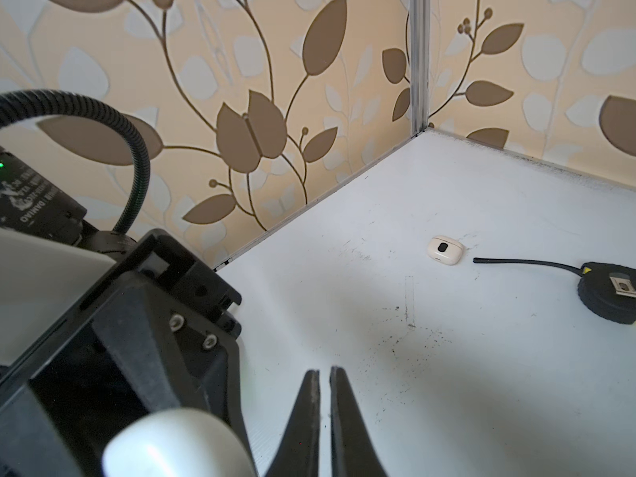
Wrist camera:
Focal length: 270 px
* **farther one between the spot at (518, 344) and the spot at (260, 146):** the spot at (260, 146)
* **depth of the spot at (593, 264):** 35 cm
* **the spot at (328, 286) camera range:** 48 cm
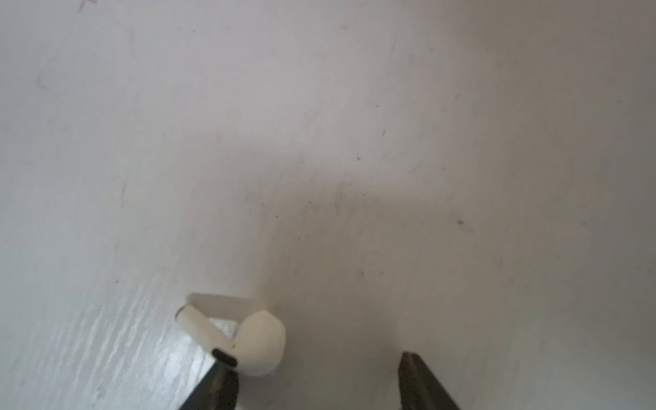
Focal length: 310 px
* **depth of the spot at (195, 394):** 7 cm
* **the spot at (37, 348) camera range:** 9 cm
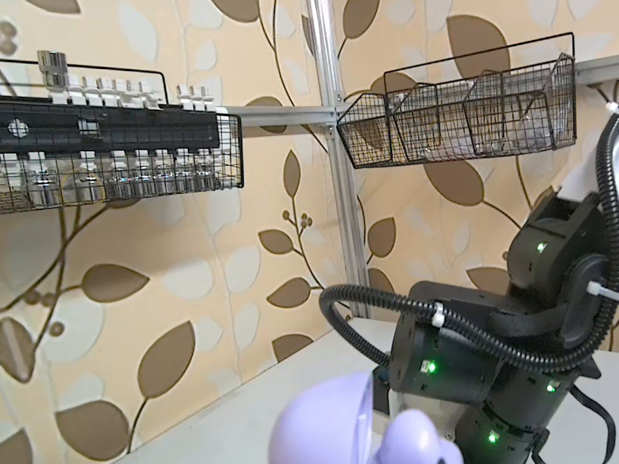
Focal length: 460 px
* **depth of the spot at (206, 170):** 63 cm
* **the spot at (378, 157) camera range:** 93 cm
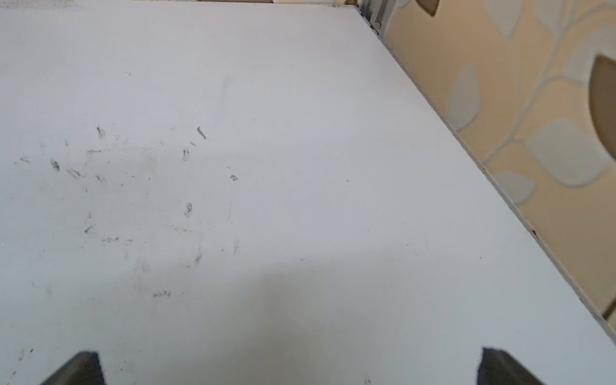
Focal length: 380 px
* **depth of the spot at (358, 209):** 28 cm
* **the spot at (336, 304) camera range:** 23 cm
